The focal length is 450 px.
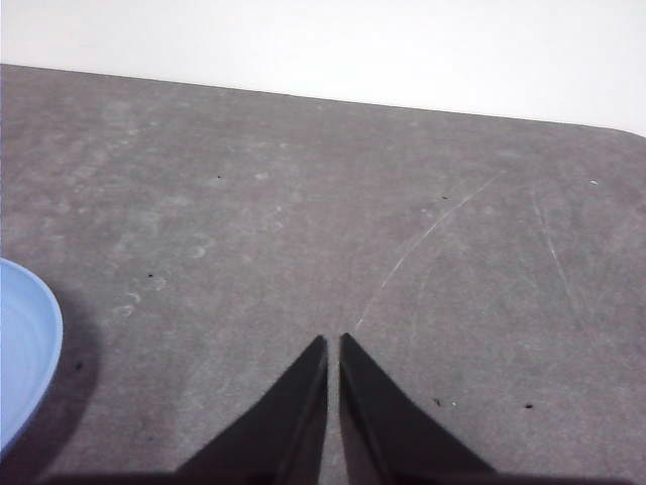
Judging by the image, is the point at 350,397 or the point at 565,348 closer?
the point at 350,397

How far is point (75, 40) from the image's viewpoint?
657mm

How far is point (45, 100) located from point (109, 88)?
0.09 meters

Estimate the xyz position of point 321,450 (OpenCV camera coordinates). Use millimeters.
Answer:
(-2, 50, 109)

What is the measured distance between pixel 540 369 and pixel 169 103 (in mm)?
541

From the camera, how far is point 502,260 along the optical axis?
386 millimetres

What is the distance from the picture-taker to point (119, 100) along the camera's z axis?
1.951 feet

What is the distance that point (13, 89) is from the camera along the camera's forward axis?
0.59m

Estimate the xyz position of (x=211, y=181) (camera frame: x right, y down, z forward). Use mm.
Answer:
(-116, -58, 442)

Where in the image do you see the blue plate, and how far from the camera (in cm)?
[22,349], 25.2 cm

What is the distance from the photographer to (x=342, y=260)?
36.0 cm

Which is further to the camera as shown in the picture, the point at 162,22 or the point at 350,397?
the point at 162,22

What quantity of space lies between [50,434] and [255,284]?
14.7cm

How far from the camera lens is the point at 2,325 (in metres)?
0.26

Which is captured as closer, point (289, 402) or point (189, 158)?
point (289, 402)

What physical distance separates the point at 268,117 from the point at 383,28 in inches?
8.23

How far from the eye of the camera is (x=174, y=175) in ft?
1.45

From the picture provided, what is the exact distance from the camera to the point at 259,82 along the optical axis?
0.69 meters
